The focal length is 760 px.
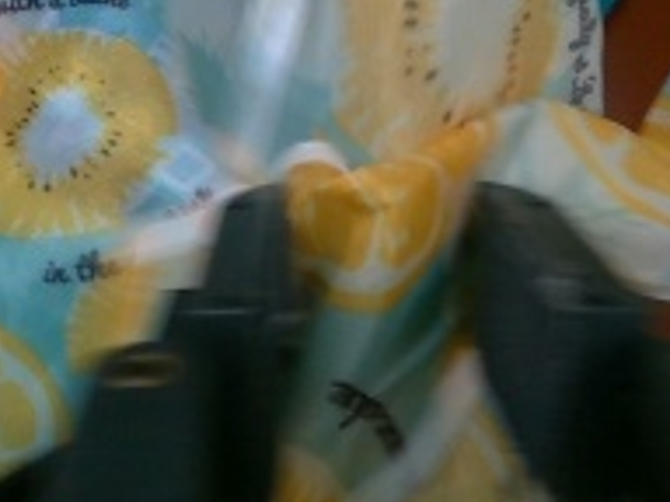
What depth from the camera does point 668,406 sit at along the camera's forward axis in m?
0.064

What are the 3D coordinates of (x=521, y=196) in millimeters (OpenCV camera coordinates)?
(24, -7, 97)

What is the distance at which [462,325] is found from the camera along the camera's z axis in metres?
0.101

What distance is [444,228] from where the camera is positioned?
0.099 meters

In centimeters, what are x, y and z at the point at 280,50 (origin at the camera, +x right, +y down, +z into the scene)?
(-0.9, -3.5, 12.9)

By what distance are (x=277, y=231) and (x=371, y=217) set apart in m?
0.012

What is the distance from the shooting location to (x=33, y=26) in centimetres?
15.3

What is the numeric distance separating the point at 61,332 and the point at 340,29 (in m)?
0.070

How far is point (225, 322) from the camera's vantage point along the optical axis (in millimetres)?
74

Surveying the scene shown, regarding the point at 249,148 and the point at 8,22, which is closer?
the point at 249,148

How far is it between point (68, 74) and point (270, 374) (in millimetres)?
101

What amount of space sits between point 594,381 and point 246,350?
3.4cm

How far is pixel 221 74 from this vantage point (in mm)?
142

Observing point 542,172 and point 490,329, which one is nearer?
point 490,329

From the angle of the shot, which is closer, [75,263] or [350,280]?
[350,280]

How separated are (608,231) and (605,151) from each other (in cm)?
1.3

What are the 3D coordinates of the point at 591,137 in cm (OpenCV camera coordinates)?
(4.0, -1.8, 11.9)

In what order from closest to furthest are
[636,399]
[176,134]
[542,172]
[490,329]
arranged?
[636,399]
[490,329]
[542,172]
[176,134]

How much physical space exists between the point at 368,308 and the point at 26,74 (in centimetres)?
9.8

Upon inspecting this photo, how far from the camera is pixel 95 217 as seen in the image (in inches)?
5.25

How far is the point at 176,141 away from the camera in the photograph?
137mm

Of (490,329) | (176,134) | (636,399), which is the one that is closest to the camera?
(636,399)

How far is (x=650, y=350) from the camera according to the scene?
0.071 m
